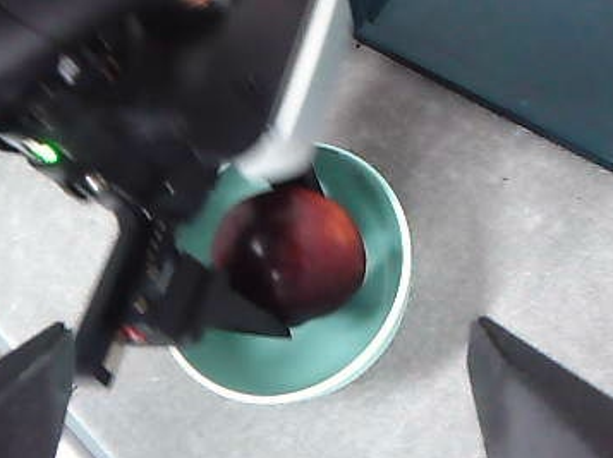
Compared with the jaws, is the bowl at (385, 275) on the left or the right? right
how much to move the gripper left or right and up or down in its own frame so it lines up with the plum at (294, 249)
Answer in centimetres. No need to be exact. right: 1 / down: 7
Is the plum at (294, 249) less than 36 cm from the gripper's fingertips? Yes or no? Yes.
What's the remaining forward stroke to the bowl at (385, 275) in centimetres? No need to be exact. 19
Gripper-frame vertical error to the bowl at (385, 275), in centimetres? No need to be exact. down: 10
